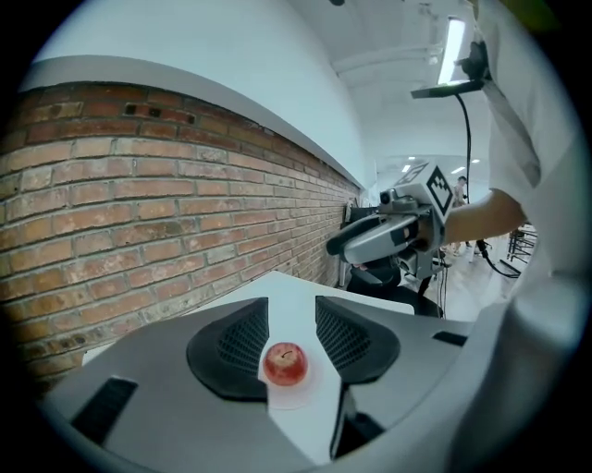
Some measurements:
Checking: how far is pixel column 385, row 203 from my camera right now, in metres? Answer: 0.195
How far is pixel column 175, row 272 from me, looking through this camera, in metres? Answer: 0.331
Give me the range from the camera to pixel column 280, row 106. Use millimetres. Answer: 441
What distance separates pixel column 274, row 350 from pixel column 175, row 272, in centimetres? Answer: 35.4
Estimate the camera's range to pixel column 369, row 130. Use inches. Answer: 90.3
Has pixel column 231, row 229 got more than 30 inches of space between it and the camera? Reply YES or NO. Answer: NO.
